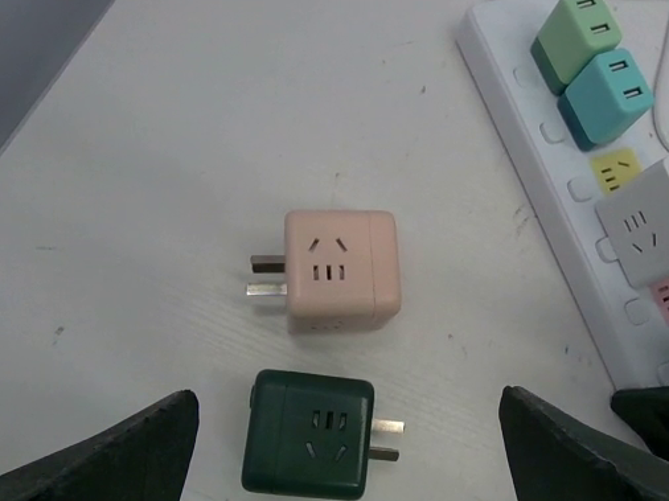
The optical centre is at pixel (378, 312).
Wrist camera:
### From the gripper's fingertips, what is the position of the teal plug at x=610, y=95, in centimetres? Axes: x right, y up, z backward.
(14.0, 14.8, -14.3)

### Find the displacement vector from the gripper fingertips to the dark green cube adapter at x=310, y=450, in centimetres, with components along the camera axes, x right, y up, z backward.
(-2.3, -3.8, -8.6)

